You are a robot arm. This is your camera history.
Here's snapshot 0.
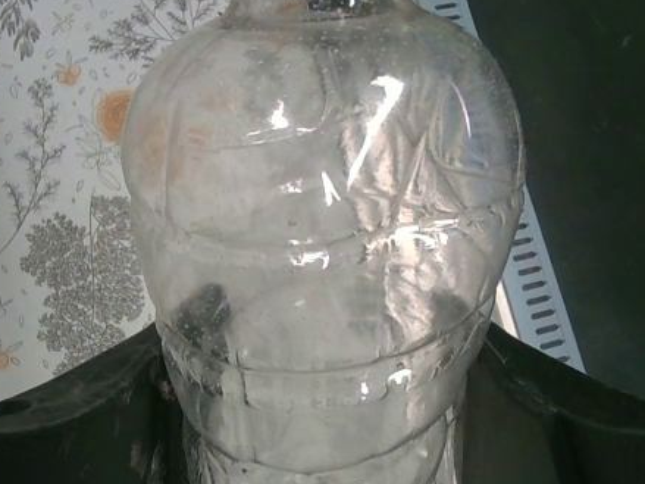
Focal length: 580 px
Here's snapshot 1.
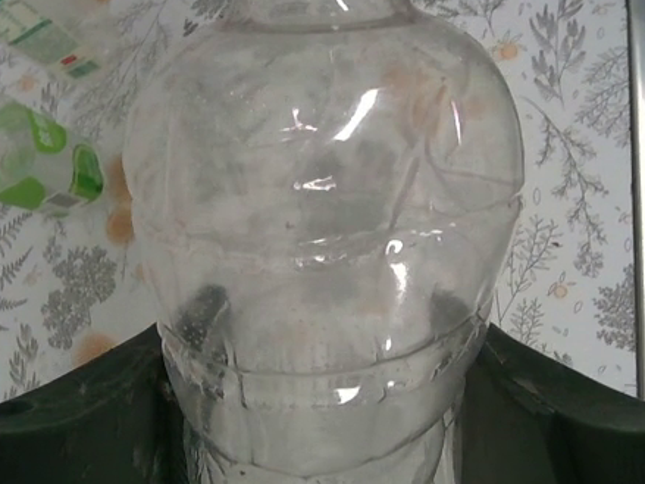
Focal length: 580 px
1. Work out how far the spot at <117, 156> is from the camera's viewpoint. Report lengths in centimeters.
46.8 cm
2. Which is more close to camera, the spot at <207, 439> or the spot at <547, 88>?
The spot at <207, 439>
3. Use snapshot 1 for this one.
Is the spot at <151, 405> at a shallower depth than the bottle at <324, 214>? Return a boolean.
False
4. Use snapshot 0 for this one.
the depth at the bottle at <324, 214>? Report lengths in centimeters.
6.8 cm
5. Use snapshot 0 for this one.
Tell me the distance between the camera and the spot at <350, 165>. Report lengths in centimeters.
6.9 cm
